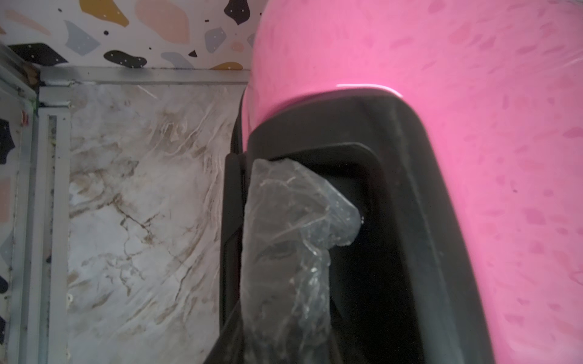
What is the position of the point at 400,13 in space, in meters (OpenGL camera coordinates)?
(0.039, 0.057, -0.072)

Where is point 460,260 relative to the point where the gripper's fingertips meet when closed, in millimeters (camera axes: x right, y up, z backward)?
(53, 29, 32)

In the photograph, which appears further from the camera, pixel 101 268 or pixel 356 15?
pixel 101 268

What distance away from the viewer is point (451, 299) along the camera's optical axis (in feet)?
0.197

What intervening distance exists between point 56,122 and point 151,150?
115mm

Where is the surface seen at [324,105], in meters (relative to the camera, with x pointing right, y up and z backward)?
(0.013, 0.028, -0.075)

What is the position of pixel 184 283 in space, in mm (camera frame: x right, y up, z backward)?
(-124, -107, -243)

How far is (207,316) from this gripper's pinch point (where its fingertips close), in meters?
0.196

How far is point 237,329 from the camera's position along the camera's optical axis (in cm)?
6.6

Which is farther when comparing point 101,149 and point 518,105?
point 101,149

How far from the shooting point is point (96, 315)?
0.219 meters

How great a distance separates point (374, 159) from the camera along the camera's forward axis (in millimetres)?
70

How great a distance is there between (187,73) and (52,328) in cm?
32.4

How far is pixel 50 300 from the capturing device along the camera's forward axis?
0.216 meters

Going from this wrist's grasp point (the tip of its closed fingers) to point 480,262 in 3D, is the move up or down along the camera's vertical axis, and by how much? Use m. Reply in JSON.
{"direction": "up", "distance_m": 0.027}

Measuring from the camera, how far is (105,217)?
24.2 centimetres

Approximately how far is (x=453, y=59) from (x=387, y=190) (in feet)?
0.167

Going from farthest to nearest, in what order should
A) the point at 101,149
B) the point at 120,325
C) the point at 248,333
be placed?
the point at 101,149
the point at 120,325
the point at 248,333

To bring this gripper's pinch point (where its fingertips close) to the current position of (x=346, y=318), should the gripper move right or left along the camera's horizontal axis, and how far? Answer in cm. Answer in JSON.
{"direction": "right", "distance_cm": 2.4}

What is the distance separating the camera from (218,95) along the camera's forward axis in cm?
31.3

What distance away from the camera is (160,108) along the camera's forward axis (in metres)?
0.288

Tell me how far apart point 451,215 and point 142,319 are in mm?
297

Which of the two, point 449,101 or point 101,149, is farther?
point 101,149

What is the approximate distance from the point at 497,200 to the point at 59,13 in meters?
0.401

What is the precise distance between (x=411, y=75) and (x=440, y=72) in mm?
10

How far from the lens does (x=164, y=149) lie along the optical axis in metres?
0.275

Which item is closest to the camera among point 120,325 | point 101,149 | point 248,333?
point 248,333
